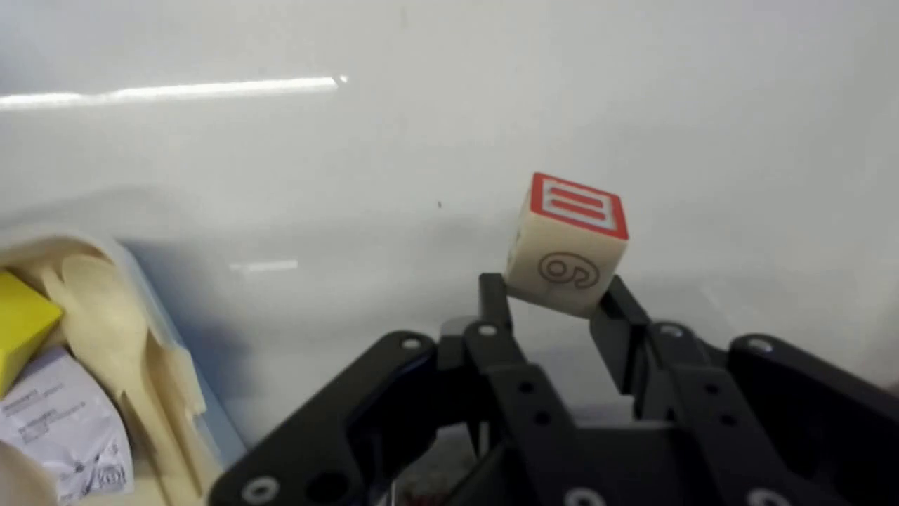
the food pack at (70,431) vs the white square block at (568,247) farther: The food pack.
